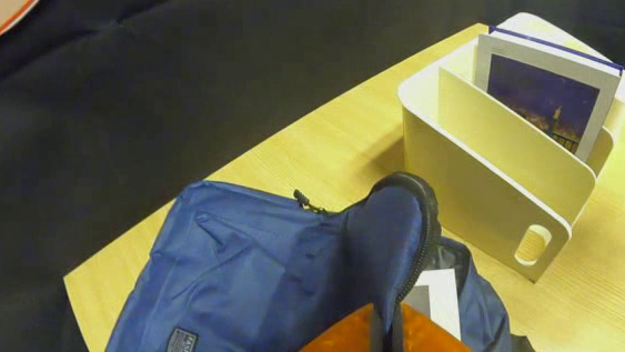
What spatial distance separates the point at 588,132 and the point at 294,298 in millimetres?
352

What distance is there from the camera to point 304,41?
467 mm

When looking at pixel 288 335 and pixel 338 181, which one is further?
pixel 338 181

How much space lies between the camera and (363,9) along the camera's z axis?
1.575 ft

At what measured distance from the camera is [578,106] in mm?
268

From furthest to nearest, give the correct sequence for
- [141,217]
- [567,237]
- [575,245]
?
[141,217] > [575,245] > [567,237]

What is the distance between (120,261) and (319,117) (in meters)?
0.420

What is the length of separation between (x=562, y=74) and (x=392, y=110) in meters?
0.325

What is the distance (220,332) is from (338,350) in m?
0.251

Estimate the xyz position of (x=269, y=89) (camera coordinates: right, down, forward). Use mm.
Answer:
(-65, -139, 494)

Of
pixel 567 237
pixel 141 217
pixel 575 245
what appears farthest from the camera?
pixel 141 217

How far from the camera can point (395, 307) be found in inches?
5.21

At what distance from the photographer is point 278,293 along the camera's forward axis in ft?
1.088

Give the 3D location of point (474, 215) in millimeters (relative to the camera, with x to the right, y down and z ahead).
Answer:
(160, 47, 326)

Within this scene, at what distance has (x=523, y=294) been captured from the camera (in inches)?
12.11

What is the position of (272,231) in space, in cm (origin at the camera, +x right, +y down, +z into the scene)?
(-4.4, 6.8, 37.8)

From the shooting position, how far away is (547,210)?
24.1 cm

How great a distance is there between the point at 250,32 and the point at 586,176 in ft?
1.363

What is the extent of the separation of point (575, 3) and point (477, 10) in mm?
444

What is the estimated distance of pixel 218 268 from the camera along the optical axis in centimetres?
34.9

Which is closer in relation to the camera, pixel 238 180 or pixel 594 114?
pixel 594 114

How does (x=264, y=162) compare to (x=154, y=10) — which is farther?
(x=264, y=162)

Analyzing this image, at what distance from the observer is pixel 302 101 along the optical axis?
1.807 ft
